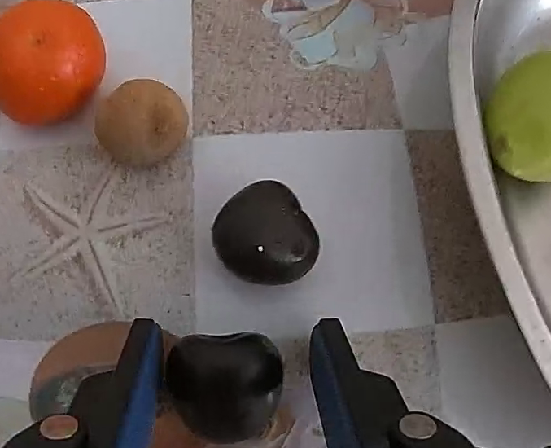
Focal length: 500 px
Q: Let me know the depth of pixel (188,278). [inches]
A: 5.4 in.
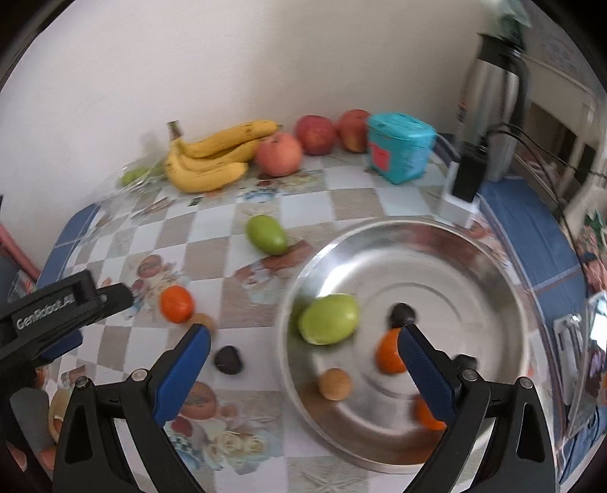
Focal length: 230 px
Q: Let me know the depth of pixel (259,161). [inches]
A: 13.2 in.
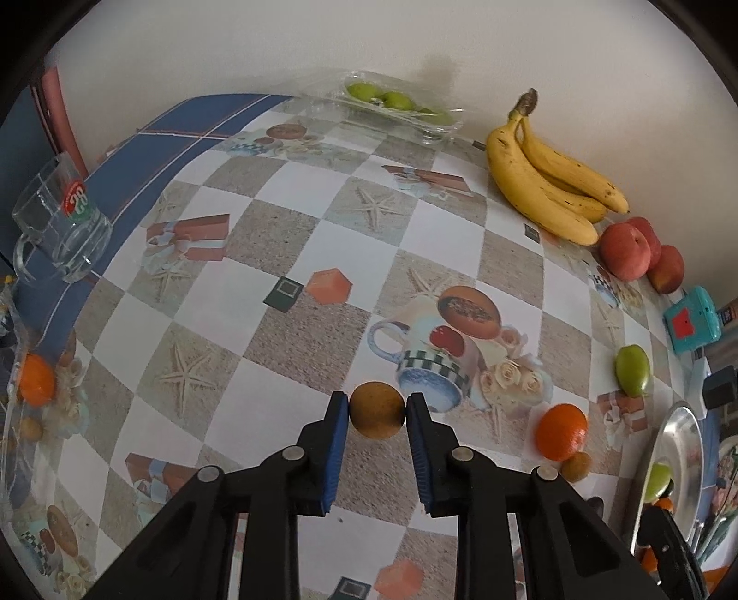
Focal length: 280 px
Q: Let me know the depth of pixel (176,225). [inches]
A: 7.9 in.
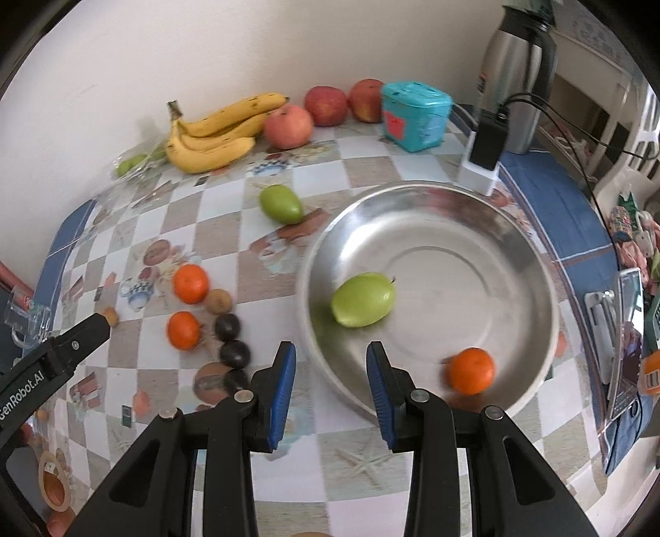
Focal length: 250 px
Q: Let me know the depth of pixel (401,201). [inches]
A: 9.6 in.
